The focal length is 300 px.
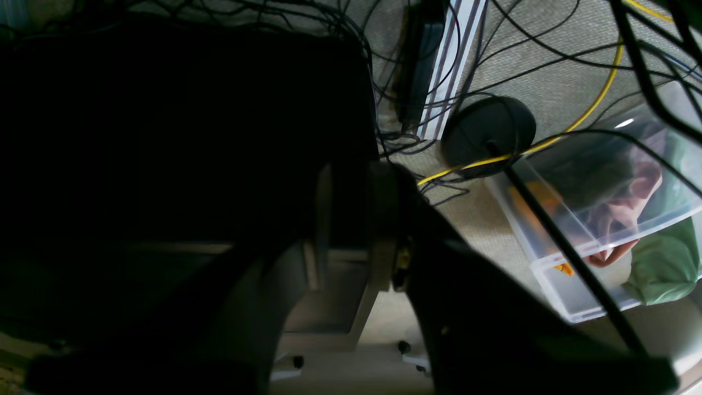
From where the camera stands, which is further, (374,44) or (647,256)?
(647,256)

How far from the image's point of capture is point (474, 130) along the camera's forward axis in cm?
67.4

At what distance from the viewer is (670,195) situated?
2.048ft

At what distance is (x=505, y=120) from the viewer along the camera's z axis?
0.662m

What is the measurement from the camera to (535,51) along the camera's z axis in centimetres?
58.7

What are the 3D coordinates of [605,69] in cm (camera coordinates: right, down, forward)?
(51.9, -27.4, 61.3)

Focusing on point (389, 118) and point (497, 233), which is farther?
point (497, 233)

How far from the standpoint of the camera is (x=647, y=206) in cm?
63.6

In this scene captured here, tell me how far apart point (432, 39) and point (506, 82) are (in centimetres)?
21.8

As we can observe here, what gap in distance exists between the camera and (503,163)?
0.683m

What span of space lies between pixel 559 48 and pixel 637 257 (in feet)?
2.056

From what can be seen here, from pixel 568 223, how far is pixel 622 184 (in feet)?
0.554

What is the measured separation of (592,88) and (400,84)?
424 mm

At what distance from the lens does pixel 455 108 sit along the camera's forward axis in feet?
2.147

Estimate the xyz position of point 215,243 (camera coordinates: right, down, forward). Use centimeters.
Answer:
(-10.4, 3.1, 21.8)

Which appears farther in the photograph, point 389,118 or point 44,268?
point 389,118

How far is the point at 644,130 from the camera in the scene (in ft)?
2.309

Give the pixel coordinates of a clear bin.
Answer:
(604, 219)
